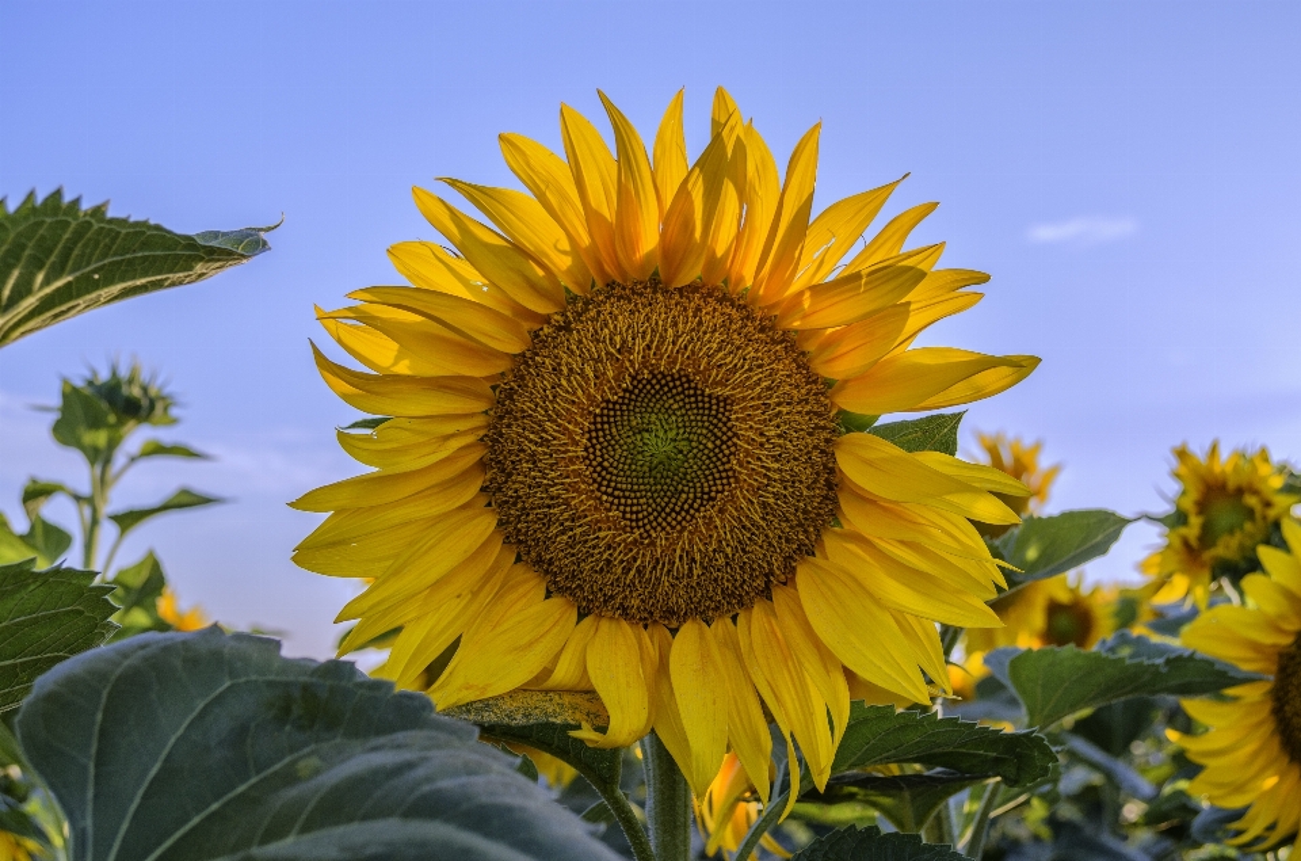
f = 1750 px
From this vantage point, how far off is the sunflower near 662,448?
0.669 m
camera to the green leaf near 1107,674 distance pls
0.774 m
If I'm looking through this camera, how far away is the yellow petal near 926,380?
0.622 m
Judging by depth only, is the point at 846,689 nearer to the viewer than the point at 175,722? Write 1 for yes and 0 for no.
0
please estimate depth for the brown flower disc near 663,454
0.669 m
